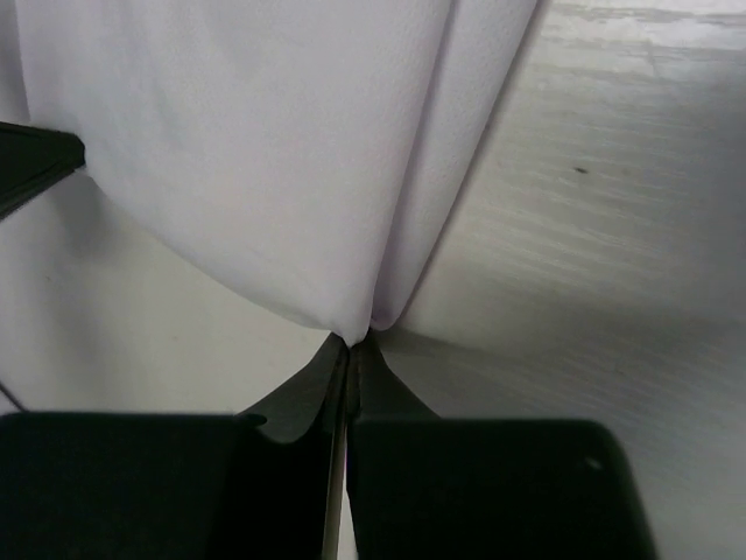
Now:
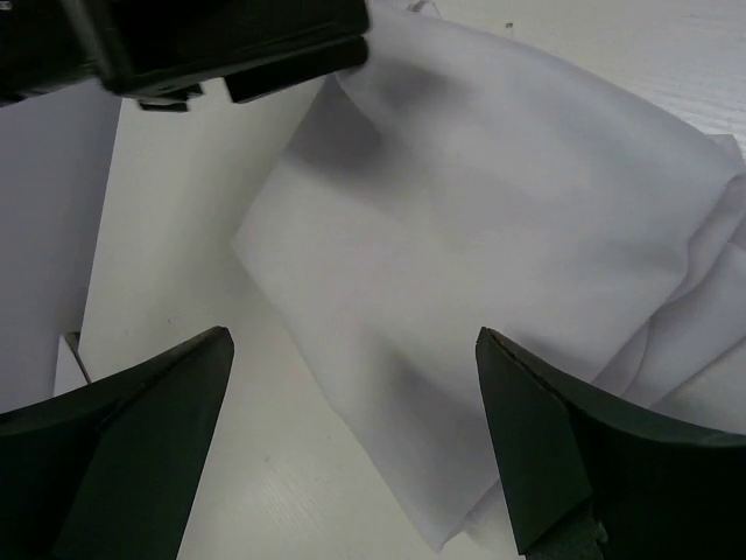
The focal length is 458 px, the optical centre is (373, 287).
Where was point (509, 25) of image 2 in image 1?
out of view
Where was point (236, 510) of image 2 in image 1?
hidden
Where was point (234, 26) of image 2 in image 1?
out of view
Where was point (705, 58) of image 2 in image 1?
out of view
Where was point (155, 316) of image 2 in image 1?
[23, 278]
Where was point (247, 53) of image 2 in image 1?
moved
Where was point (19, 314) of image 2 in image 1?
out of view
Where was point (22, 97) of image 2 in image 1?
moved
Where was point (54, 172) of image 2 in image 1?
out of view
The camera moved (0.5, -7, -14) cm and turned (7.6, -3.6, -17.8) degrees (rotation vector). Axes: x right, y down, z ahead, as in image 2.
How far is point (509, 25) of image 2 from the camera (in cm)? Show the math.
In image 1: out of view, so can't triangulate
Estimated depth ~ 21.8 cm
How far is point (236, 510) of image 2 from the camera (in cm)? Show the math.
In image 1: hidden, so can't triangulate
Estimated depth ~ 38.4 cm
